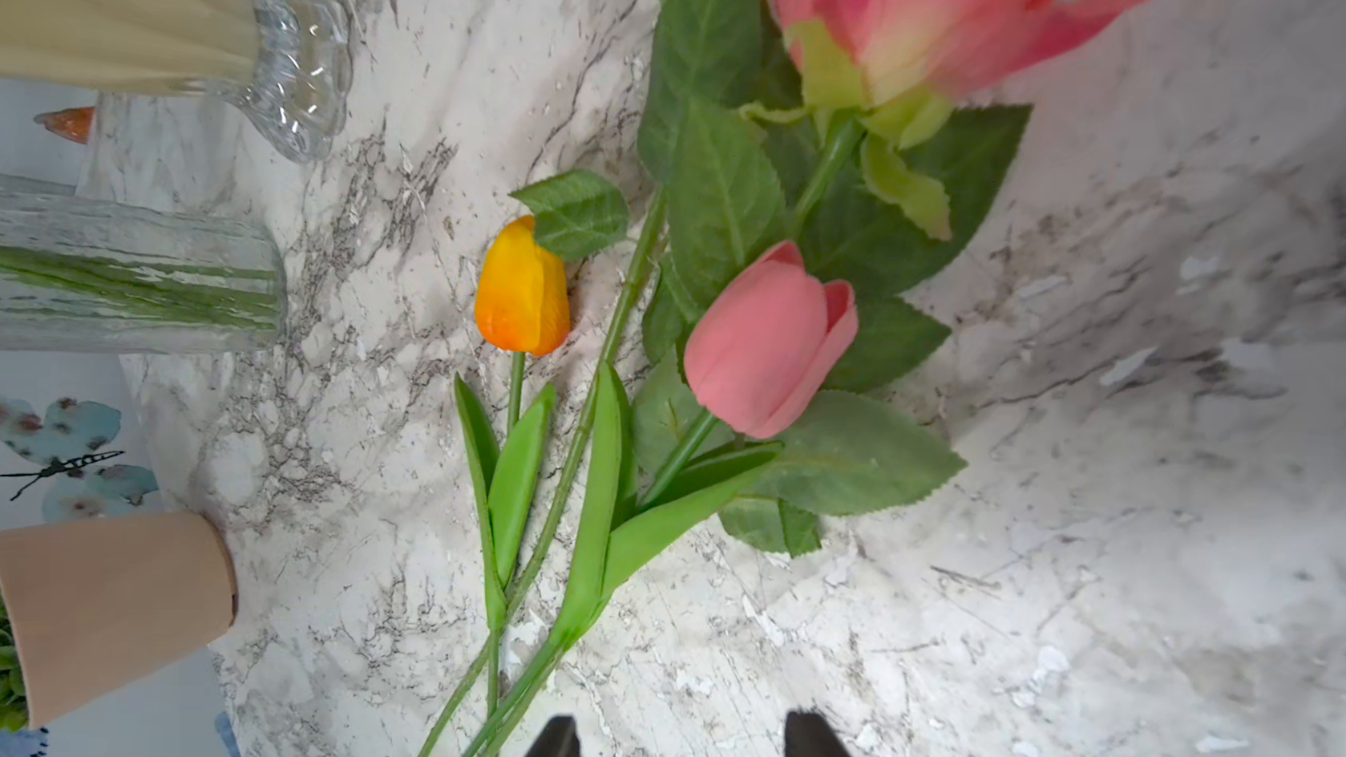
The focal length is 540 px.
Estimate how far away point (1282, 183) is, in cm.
11.0
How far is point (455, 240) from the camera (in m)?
0.247
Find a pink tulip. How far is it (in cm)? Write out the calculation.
Location: (775, 333)
Edge pixels: (715, 300), (823, 380)
Size in pixels = √((823 - 715)² + (380 - 300)²) = 134 px
Actual size ≈ 3.3 cm
Depth = focal length · actual size / size in pixels = 540 · 3.3 / 134 = 13.3 cm
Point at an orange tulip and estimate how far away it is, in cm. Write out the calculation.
Location: (524, 302)
Edge pixels: (478, 291), (565, 282)
Size in pixels = √((565 - 478)² + (291 - 282)²) = 87 px
Actual size ≈ 3.1 cm
Depth = focal length · actual size / size in pixels = 540 · 3.1 / 87 = 19.2 cm
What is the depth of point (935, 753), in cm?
16.4
